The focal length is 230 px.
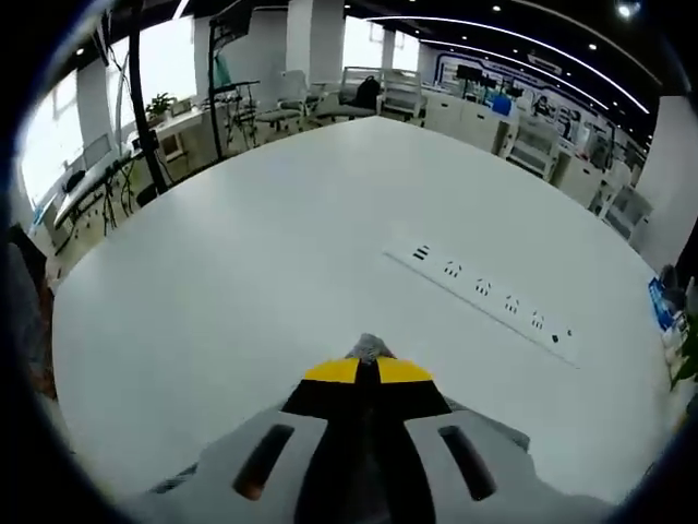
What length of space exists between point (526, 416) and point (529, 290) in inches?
6.34

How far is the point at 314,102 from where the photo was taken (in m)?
2.94

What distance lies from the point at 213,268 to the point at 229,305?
0.209 feet

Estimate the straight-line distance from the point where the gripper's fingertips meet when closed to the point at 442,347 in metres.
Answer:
0.09

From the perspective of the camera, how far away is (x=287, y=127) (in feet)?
10.62

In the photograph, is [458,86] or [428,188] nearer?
[428,188]

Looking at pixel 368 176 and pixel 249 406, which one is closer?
pixel 249 406

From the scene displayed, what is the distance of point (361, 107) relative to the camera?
2.28 m

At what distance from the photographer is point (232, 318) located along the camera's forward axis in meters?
0.20

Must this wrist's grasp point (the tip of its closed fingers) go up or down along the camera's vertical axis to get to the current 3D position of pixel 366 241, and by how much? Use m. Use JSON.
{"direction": "up", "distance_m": 0.071}

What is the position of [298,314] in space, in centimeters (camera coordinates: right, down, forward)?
(-5.8, 5.6, 20.5)

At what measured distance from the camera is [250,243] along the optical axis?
0.27 m

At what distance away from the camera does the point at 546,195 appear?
45.6cm

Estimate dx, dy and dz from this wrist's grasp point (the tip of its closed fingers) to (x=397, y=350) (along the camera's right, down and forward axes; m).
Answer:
(0.021, 0.028, 0.058)

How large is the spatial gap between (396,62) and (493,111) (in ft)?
13.45

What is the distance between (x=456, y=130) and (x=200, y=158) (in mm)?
3044

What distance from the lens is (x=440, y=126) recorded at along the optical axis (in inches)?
88.60

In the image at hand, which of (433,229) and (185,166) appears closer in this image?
(433,229)

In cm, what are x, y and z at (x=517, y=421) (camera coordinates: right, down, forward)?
(14.2, 15.2, 13.0)

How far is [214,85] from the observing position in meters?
1.02

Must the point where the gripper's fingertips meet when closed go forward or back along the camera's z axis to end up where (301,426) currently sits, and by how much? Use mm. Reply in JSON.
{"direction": "back", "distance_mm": 72}

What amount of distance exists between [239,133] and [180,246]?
11.149 feet

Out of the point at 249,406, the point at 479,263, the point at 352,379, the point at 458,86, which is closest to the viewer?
the point at 352,379

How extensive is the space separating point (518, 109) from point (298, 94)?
112.14 inches

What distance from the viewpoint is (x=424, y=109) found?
2311 millimetres

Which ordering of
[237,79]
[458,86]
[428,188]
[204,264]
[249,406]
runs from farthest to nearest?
[458,86], [237,79], [428,188], [204,264], [249,406]

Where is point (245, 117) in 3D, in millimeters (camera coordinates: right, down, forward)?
(-1557, -1864, 2434)
